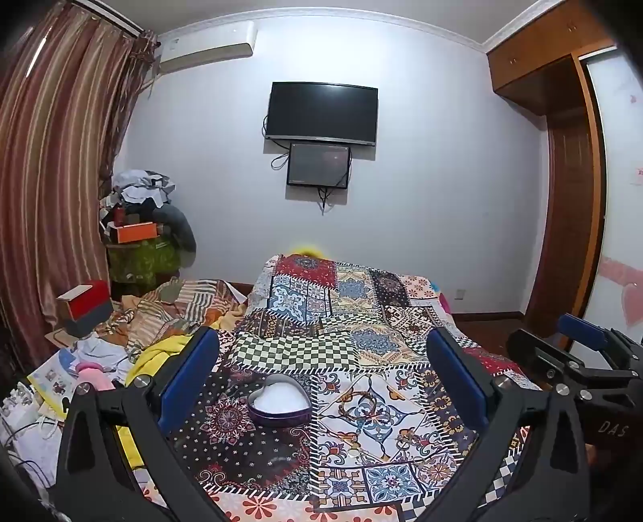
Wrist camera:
Measured in 3D, the distance from the spot at x=314, y=58 to the spot at x=359, y=128 is 0.68 metres.
In this image, the depth of the spot at x=462, y=81 is roughly 1.36 metres.
From the lens, the spot at x=374, y=149 is about 1.53 metres away.
Relative to the camera, the spot at x=423, y=251 sits at a depth of 1.71 metres.
The distance between the lens and the spot at x=370, y=148 is 1.53 metres.
From where the picture was taken, the spot at x=314, y=58 is about 1.36 metres away.
